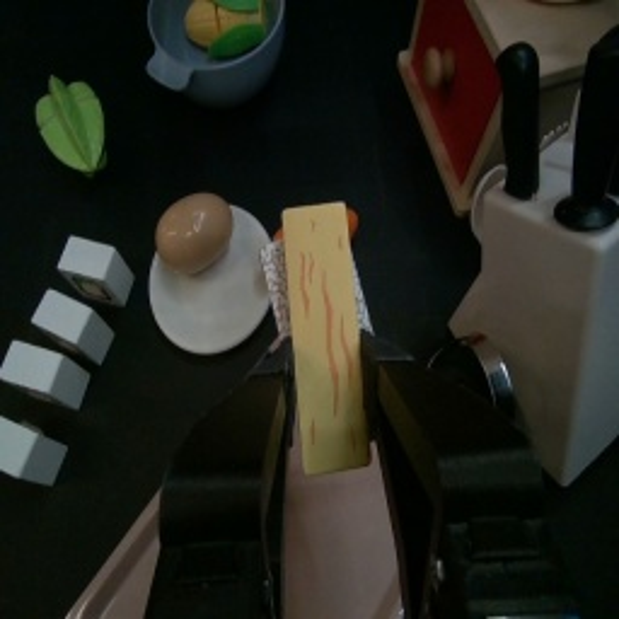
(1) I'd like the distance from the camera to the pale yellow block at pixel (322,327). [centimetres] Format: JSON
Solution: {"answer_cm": 13.1}
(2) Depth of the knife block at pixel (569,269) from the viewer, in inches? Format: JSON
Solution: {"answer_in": 7.3}
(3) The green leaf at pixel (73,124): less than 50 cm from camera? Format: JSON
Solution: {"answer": true}
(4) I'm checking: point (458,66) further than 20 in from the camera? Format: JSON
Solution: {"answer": false}
